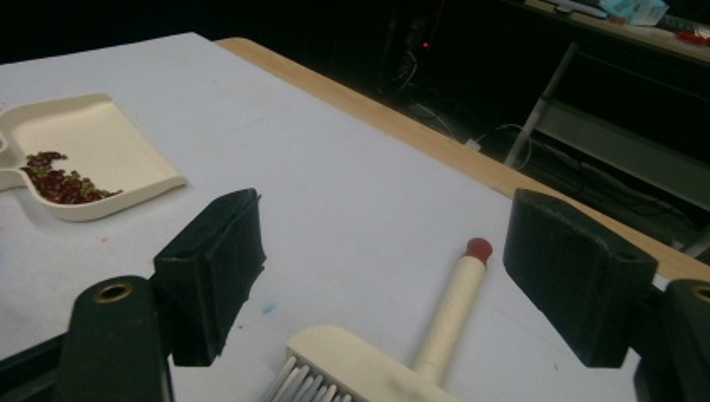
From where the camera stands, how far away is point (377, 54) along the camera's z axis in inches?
62.88

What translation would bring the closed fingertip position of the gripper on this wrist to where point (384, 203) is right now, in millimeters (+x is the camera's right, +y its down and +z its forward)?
(21, -4, 247)

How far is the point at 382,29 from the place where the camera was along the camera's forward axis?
4.956ft

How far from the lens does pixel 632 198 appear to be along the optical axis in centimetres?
167.4

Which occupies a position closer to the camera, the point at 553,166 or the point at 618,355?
the point at 618,355

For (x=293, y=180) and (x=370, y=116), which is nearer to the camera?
(x=293, y=180)

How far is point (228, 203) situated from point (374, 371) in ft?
0.519

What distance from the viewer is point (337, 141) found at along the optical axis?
42.8 centimetres

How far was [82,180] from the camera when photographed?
31.1 cm

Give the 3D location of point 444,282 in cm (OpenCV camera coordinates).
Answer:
(7.4, 6.7, 29.9)

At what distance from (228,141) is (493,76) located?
1.519 m

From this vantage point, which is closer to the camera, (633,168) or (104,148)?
(104,148)

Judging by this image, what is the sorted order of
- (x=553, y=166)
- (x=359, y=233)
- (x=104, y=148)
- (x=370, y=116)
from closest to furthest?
(x=359, y=233), (x=104, y=148), (x=370, y=116), (x=553, y=166)

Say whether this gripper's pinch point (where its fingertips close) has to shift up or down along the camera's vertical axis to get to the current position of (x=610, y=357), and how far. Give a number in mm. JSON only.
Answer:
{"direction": "down", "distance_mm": 24}

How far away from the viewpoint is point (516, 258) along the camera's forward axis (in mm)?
94

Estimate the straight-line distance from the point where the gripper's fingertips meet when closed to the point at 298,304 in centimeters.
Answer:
17.1

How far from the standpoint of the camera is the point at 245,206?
3.45 inches

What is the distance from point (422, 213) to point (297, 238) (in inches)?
4.99

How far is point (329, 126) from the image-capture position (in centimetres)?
45.1

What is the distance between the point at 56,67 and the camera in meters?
0.449

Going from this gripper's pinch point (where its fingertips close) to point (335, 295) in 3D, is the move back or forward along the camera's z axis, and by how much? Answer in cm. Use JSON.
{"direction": "forward", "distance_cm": 16.0}

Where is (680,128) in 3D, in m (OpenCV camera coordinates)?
(1.125, -0.250, 1.246)

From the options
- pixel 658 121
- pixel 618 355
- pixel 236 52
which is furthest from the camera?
pixel 658 121

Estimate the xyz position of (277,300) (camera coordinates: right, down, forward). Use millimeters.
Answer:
(-55, 72, 261)

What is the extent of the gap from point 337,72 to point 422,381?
1593mm

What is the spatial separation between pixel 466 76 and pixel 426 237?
160.0 centimetres

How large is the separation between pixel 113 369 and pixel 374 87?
5.840 ft
